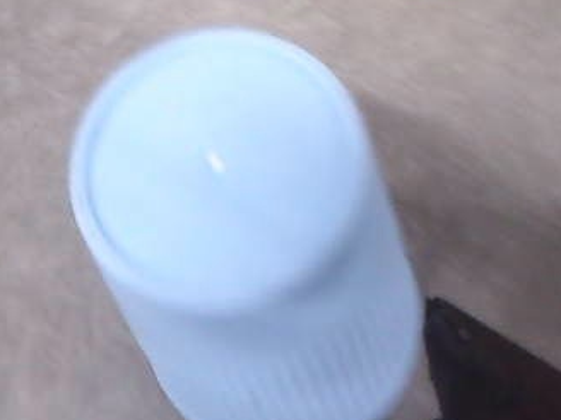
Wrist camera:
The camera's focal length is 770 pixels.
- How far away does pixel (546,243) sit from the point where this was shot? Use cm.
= 23.8
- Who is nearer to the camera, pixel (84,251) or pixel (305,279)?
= pixel (305,279)
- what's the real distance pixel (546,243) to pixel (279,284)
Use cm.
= 13.0
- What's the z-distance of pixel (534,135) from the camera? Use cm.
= 25.0
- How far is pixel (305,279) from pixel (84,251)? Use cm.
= 13.6
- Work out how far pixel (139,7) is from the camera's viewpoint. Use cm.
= 28.4
